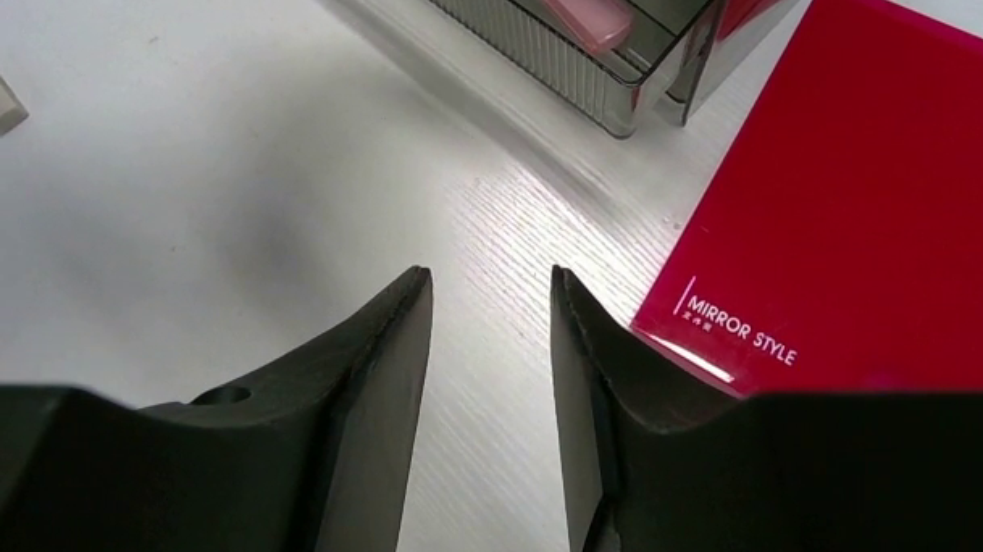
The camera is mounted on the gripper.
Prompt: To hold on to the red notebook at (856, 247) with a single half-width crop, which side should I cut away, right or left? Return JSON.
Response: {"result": "left"}

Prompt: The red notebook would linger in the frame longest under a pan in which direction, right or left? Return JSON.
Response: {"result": "right"}

